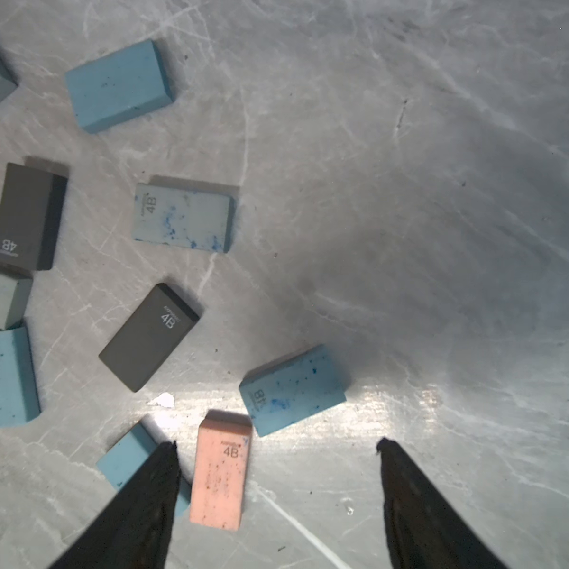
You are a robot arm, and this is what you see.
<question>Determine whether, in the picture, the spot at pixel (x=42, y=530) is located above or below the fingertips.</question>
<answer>below</answer>
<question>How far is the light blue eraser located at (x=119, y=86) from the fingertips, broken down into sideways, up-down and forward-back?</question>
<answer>left: 7.4 cm, up: 9.6 cm and forward: 10.3 cm</answer>
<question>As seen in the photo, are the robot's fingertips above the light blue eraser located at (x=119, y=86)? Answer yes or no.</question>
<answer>no</answer>
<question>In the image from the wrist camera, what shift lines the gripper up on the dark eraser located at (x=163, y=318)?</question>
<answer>left: 5.5 cm and up: 0.5 cm</answer>
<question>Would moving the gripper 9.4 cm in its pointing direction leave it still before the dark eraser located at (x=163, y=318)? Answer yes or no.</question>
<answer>no</answer>
